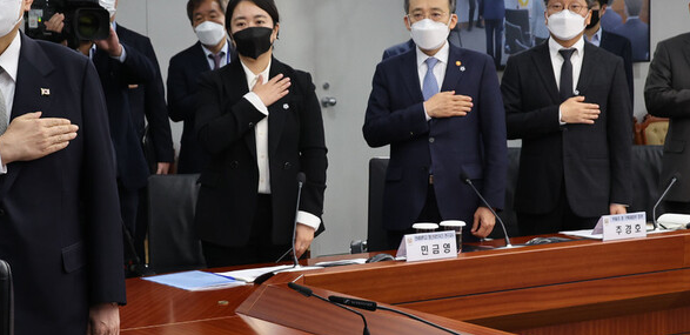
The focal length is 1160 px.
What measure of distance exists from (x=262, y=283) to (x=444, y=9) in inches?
57.6

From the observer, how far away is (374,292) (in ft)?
10.2

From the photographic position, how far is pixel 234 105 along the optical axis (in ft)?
12.1

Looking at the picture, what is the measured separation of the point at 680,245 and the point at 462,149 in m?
0.83

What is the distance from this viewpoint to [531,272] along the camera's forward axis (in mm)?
3393

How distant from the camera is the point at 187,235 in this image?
387 cm

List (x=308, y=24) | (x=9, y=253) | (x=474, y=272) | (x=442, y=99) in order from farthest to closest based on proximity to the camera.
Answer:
(x=308, y=24), (x=442, y=99), (x=474, y=272), (x=9, y=253)

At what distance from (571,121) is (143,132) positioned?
218cm

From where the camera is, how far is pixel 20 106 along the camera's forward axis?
222 centimetres

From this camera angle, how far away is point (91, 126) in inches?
88.8

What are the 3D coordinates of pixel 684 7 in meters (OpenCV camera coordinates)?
(2.51, -1.18, 8.57)

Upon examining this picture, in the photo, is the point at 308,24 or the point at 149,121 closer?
the point at 149,121

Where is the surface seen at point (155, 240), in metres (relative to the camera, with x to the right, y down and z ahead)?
(-0.62, 0.24, 3.81)

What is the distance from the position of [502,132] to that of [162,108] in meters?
1.92

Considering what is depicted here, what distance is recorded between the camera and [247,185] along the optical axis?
3.71m

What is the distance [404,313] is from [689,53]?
2.74 meters

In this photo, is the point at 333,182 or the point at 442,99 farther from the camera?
the point at 333,182

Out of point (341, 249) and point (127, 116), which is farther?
point (341, 249)

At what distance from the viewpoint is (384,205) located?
13.9 feet

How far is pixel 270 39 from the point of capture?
378 cm

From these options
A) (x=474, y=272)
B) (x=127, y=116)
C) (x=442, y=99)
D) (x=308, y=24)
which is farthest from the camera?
(x=308, y=24)

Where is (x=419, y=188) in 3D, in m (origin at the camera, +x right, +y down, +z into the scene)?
(0.26, 0.07, 4.08)

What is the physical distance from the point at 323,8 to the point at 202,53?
1.85m
